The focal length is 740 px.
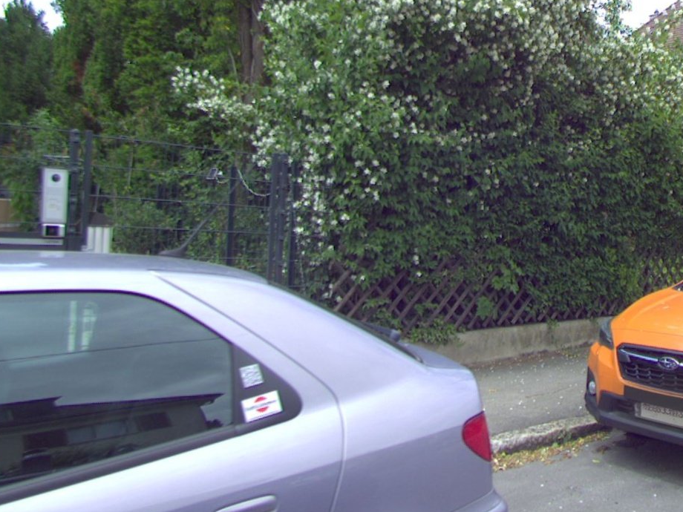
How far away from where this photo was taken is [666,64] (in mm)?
8599

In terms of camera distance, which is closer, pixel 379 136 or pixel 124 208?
pixel 379 136

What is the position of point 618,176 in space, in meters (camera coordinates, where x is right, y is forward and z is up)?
(2.99, 7.62, 0.83)

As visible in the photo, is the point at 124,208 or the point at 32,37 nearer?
the point at 124,208

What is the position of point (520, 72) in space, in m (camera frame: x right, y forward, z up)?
(1.68, 6.73, 1.67)

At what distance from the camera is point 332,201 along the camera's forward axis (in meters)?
6.45

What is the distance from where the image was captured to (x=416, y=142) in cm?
631

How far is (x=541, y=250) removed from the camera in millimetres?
7492

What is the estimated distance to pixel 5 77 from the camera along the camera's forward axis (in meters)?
20.7

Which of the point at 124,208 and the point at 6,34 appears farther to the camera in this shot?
the point at 6,34

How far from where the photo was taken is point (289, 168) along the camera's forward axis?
6.87 meters

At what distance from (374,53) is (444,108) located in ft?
2.42

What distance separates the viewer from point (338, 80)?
6455mm

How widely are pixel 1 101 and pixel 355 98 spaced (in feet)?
55.0

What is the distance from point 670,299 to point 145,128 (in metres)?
6.74

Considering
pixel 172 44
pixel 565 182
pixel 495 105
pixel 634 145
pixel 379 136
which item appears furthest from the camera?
pixel 172 44

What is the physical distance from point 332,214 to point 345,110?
87 cm

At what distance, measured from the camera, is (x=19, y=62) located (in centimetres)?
2047

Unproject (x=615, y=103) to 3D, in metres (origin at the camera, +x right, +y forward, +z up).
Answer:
(2.95, 7.58, 1.58)

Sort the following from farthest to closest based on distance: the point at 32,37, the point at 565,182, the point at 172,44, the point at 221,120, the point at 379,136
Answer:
the point at 32,37
the point at 172,44
the point at 221,120
the point at 565,182
the point at 379,136

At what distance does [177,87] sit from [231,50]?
161 centimetres

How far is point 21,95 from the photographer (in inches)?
782

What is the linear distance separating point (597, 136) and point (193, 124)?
18.2 feet
